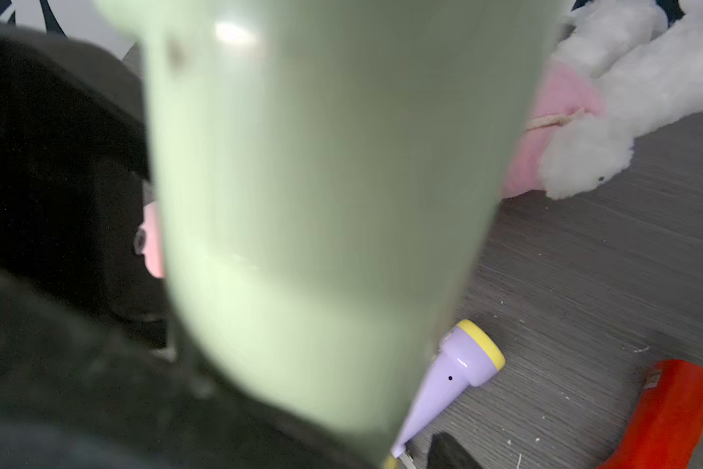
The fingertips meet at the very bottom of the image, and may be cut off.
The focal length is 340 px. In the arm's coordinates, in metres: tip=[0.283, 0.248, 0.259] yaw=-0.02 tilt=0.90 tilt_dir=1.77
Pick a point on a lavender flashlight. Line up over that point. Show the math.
Lavender flashlight: at (470, 359)
Spot straight below the gripper: (383, 424)
Offset right in the picture: about 0.075 m
Offset up in the picture: about 0.046 m
Picture right, in the arm's axes = (cos(yaw), sin(yaw)) = (cos(-0.02), sin(-0.02)) = (1.000, -0.020)
Picture up, in the arm's axes = (-sin(yaw), cos(yaw)) = (0.020, 1.000)
Move = offset right * picture right + offset up * picture up = 0.075 * (1.000, -0.020) + 0.046 * (0.020, 1.000) = (0.076, 0.044) m
Goal = tip + move = (0.283, 0.248) + (0.076, 0.044) = (0.359, 0.292) m
Distance to move = sqrt(0.076^2 + 0.044^2) = 0.088 m
Lined up to begin with (within 0.02 m)? 0.088 >= 0.02, so no
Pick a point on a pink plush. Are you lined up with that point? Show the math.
Pink plush: at (569, 94)
Spot straight below the gripper: (383, 424)
Offset right in the picture: about 0.165 m
Offset up in the picture: about 0.216 m
Picture right, in the arm's axes = (cos(yaw), sin(yaw)) = (cos(-0.02), sin(-0.02)) = (1.000, -0.020)
Picture up, in the arm's axes = (-sin(yaw), cos(yaw)) = (0.020, 1.000)
Move = offset right * picture right + offset up * picture up = 0.165 * (1.000, -0.020) + 0.216 * (0.020, 1.000) = (0.169, 0.213) m
Goal = tip + move = (0.283, 0.248) + (0.169, 0.213) = (0.452, 0.461) m
Distance to move = sqrt(0.169^2 + 0.213^2) = 0.272 m
Lined up (within 0.02 m)? 0.272 >= 0.02, so no
